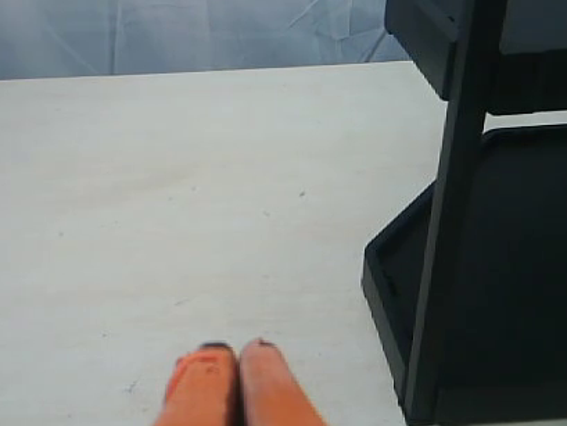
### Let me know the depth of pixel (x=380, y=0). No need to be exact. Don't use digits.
seven hundred seventy-six millimetres

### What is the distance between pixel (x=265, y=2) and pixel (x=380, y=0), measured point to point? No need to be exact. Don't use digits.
one hundred twenty-nine millimetres

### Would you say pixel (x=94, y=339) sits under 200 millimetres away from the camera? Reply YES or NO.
NO

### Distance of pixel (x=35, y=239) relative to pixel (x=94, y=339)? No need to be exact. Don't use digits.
one hundred eleven millimetres

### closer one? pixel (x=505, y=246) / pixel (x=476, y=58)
pixel (x=476, y=58)

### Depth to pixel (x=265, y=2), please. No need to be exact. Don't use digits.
seven hundred sixty-four millimetres

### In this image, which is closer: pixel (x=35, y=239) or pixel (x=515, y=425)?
pixel (x=515, y=425)

